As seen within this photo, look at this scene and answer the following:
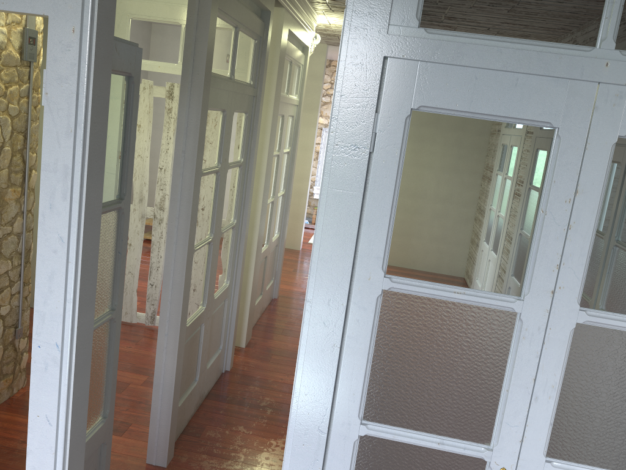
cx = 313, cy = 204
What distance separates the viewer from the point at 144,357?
420cm

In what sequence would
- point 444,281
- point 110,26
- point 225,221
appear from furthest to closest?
point 225,221 > point 110,26 > point 444,281

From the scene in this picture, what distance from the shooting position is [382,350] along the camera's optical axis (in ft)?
4.91

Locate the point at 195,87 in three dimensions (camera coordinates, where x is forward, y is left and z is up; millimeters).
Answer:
(2659, 578, 574)

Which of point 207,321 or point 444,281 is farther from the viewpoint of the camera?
point 207,321

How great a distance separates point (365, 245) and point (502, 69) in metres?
0.56

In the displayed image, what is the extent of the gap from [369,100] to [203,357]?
266 cm

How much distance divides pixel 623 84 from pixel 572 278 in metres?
0.49

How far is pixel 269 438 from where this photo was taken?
11.1 feet

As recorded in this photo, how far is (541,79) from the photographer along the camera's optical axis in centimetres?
132

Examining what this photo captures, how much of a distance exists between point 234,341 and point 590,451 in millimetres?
3060

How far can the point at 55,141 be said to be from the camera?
151cm

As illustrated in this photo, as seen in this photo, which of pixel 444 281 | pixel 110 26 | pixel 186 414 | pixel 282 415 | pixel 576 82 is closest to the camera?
pixel 576 82

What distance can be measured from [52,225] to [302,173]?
6420 millimetres

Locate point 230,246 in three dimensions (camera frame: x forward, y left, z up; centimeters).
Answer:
(386, 59, -30)

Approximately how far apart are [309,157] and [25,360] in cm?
500

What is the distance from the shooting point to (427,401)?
1498 millimetres

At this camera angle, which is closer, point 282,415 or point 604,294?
point 604,294

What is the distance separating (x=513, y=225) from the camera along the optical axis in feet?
4.58

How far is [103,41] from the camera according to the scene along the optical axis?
153 cm

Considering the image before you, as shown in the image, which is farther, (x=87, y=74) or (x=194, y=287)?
(x=194, y=287)

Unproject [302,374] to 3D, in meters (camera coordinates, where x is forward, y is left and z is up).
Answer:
(1.51, 0.03, -0.47)

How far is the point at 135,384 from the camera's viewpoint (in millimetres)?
3799
